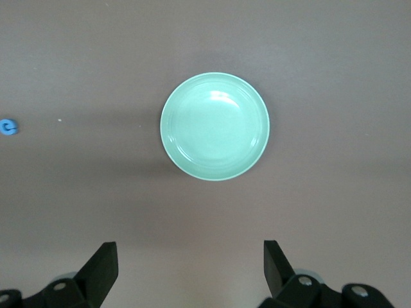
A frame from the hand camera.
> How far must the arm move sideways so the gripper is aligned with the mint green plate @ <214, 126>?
Right 29 millimeters.
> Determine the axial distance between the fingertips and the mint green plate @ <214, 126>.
319 millimeters.
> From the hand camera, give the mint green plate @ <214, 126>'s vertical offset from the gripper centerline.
Up 77 millimeters.
